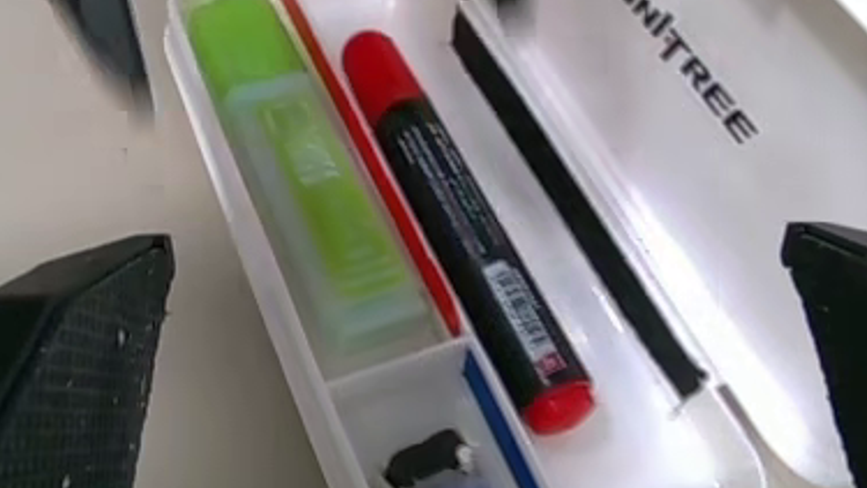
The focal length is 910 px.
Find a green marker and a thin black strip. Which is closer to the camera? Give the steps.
Green marker: at (338, 244), depth ≈ 21.6 cm
Thin black strip: at (569, 202), depth ≈ 25.0 cm
Compare the depths: 21.6 < 25.0
Answer: green marker
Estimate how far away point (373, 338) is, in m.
0.206
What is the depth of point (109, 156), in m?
0.244
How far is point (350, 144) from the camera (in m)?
0.241
